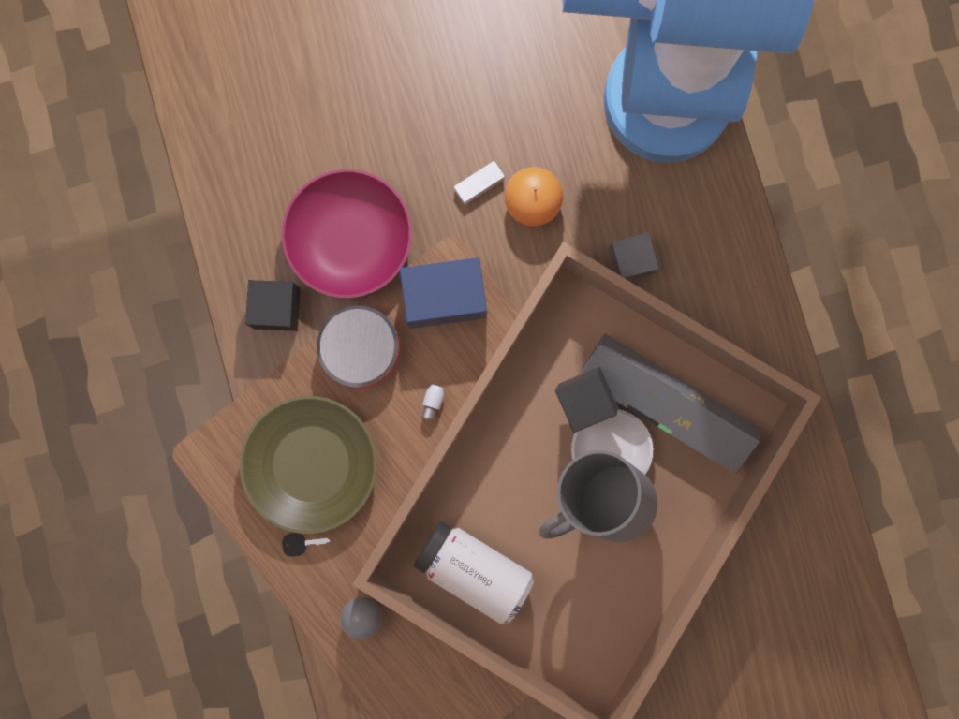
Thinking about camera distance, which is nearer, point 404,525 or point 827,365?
point 404,525

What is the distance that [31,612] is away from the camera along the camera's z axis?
2.09m

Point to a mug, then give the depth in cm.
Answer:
[603,499], 113.6 cm

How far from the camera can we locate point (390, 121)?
1.20m

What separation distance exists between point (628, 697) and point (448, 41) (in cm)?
71.4

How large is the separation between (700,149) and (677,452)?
0.32 m

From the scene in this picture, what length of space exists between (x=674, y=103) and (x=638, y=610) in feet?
1.70

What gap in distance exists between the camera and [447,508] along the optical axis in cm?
116.6

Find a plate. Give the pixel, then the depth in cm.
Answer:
[308, 464], 116.9 cm

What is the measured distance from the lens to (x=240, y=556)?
209.5 cm

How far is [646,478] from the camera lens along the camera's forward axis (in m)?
1.10

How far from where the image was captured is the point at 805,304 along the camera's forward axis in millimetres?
2133

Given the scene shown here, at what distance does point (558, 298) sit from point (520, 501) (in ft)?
0.72

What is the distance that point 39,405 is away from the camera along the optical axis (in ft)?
6.95

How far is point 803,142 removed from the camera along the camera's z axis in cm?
215.9

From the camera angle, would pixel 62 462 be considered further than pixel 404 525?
Yes

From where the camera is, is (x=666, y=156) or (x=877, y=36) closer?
(x=666, y=156)

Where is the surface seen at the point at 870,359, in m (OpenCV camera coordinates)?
(0.749, 0.001, 2.125)

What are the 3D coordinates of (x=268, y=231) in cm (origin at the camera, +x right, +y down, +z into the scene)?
(-22.7, -13.8, 119.3)
